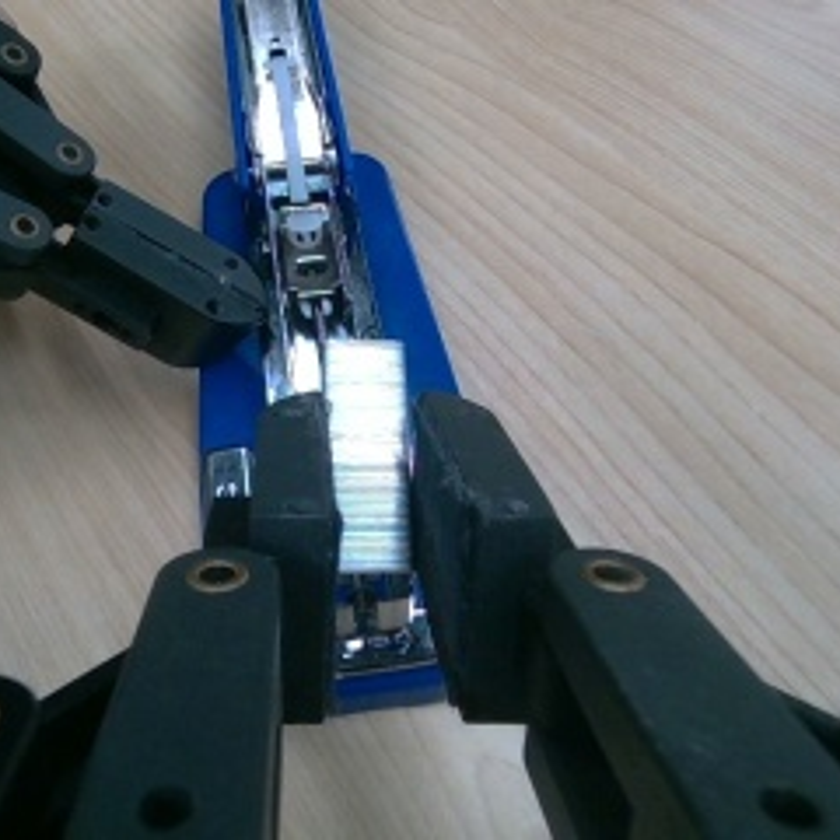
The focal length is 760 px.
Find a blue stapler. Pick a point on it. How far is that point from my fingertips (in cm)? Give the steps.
Where the fingertips would meet: at (370, 464), depth ≈ 11.2 cm
Blue stapler: at (302, 208), depth ≈ 16.0 cm
Forward = object depth - fingertip depth = 16.0 - 11.2 = 4.8 cm
Right of the fingertips ≈ -1.0 cm
Down from the fingertips ≈ -5.1 cm
Total distance = √(forward² + right² + down²) = √(4.8² + (-1.0)² + (-5.1)²) = 7.1 cm
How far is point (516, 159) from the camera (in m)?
0.21
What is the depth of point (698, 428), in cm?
16.6
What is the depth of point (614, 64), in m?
0.22
